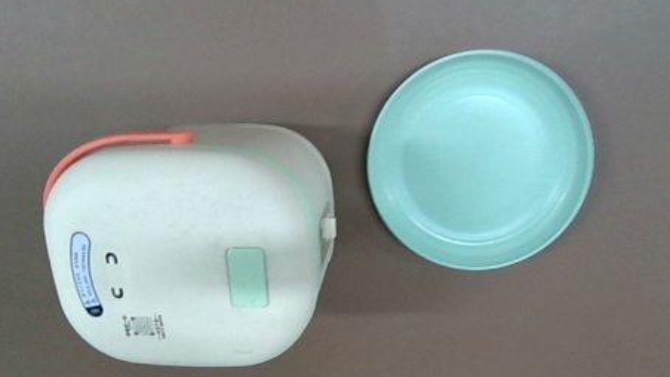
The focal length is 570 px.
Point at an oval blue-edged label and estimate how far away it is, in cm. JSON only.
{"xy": [79, 253], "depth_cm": 38.7}
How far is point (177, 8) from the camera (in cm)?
50.4
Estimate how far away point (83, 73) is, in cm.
52.9
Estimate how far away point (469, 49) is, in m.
0.499
